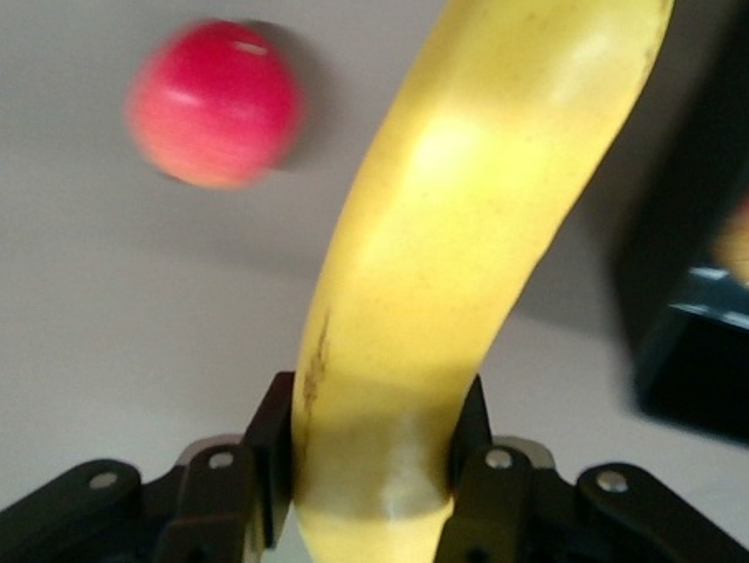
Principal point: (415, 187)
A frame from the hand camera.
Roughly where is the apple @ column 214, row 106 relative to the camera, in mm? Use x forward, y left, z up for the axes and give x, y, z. [284, 89, 36]
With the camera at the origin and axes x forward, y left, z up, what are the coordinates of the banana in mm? [97, -16, 15]
